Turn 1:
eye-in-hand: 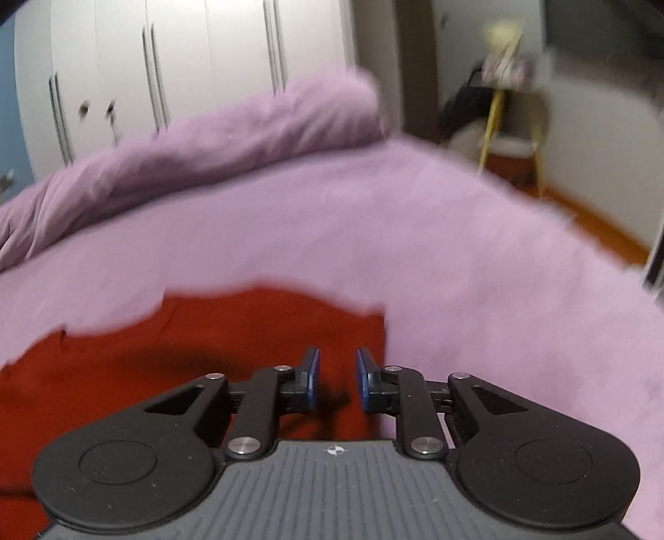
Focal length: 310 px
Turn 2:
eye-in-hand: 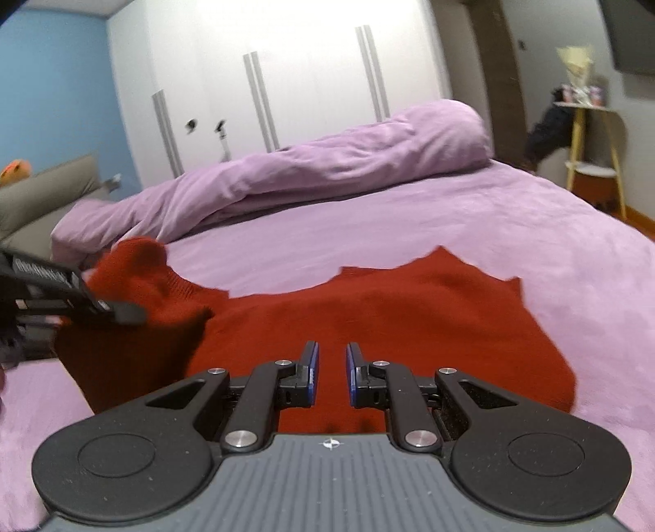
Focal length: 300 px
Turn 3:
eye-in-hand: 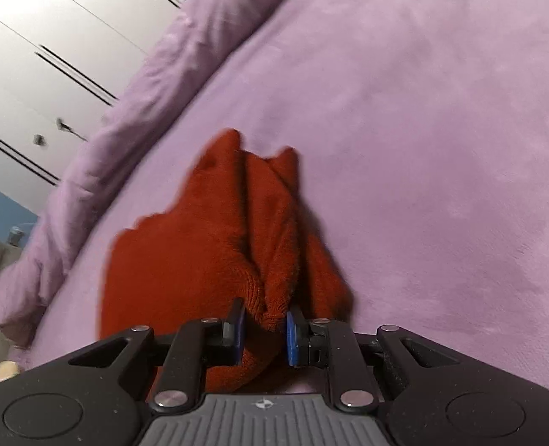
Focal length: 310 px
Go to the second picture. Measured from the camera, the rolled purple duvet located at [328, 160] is thirty inches away.
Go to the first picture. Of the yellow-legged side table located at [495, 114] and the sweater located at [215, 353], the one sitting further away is the yellow-legged side table.
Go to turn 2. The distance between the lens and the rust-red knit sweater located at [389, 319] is eleven inches.
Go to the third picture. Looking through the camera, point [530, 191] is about four inches away.
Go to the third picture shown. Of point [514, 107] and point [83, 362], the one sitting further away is point [514, 107].
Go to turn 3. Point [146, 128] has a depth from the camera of twenty-eight inches.
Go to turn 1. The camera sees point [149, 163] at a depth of twenty-three inches.
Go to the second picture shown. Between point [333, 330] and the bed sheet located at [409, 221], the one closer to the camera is point [333, 330].
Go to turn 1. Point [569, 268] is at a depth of ten inches.
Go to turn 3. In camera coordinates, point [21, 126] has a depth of sixty-six inches.
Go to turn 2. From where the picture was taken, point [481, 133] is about twenty-eight inches away.
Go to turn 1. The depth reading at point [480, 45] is sixty-six inches.
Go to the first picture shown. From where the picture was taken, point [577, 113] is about forty-five inches away.
